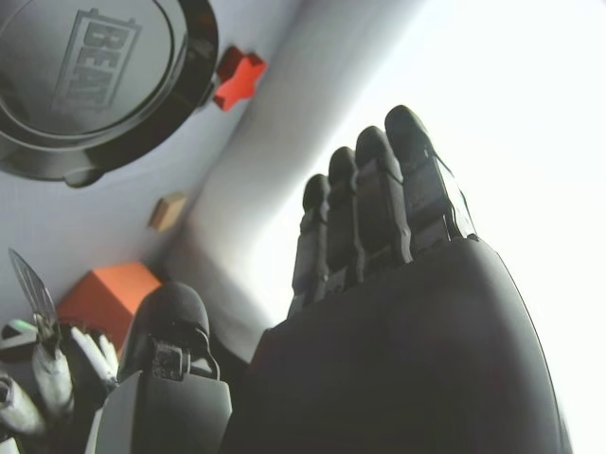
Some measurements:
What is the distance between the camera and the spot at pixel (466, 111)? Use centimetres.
40.8cm

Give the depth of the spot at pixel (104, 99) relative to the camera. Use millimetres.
223mm

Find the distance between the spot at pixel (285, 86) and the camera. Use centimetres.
43.1cm

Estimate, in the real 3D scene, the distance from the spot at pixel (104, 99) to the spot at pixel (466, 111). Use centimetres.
39.7cm

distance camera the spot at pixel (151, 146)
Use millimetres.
277mm

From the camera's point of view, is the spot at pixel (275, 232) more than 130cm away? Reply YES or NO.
NO

